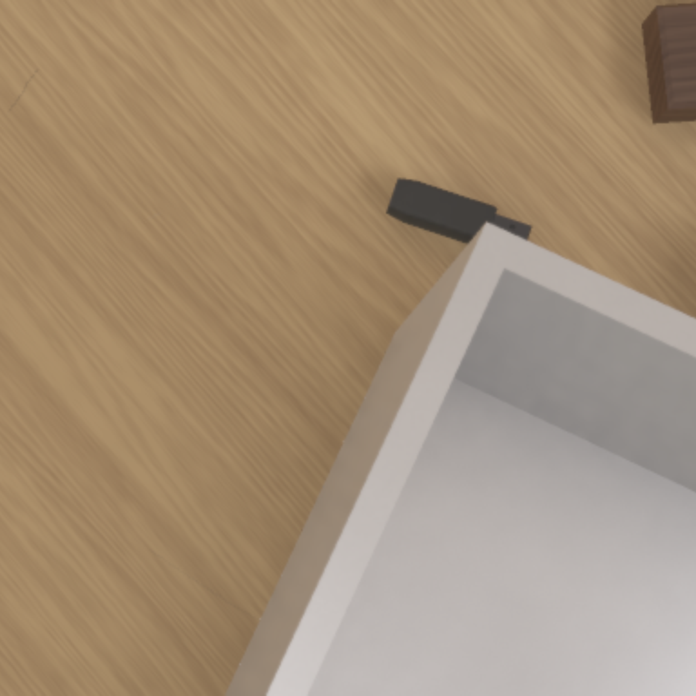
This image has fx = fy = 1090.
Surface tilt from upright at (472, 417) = 90°
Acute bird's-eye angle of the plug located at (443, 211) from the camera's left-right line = 18°
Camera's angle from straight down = 7°
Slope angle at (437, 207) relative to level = 0°
